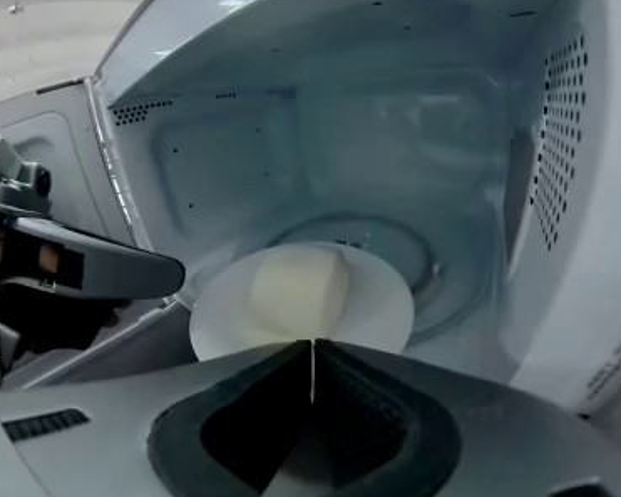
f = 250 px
In this image, the depth of the spot at pixel [499, 128] is roughly 21.2 cm.
From the camera's viewpoint, the farther of the spot at pixel [203, 49] and the spot at pixel [163, 362] is the spot at pixel [163, 362].
From the camera's viewpoint, the closer of the spot at pixel [151, 261] and the spot at pixel [354, 59] is the spot at pixel [151, 261].
From the viewpoint of this photo, the spot at pixel [447, 348] is 13.9 cm away.
Along the camera's viewing axis, the spot at pixel [154, 238] is 23.2 cm out.
From the spot at pixel [154, 238] to the spot at pixel [447, 348] it is 26.6 cm.
